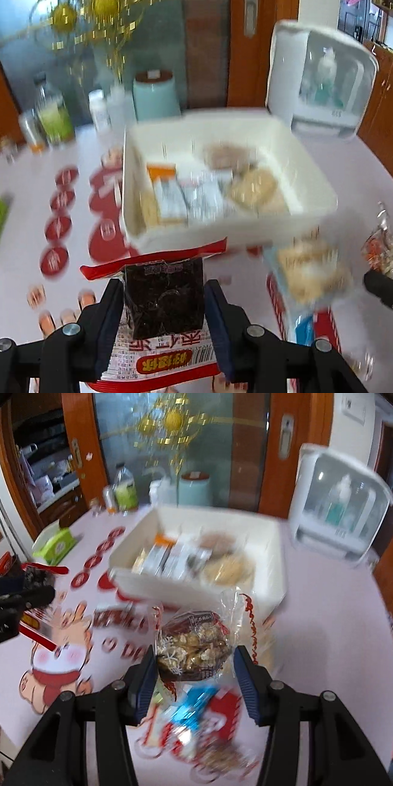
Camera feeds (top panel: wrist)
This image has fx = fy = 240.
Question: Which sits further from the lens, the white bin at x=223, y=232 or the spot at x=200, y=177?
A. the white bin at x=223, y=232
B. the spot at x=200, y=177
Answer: B

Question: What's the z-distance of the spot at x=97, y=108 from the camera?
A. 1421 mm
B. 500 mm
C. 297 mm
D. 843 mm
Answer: B

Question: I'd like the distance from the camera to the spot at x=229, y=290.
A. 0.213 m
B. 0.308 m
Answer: B

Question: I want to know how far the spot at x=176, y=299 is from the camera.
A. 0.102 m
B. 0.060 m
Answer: A

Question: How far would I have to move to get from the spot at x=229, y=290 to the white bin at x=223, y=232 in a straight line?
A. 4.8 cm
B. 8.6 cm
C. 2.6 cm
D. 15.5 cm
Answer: B

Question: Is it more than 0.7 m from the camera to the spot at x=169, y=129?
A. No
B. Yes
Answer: A

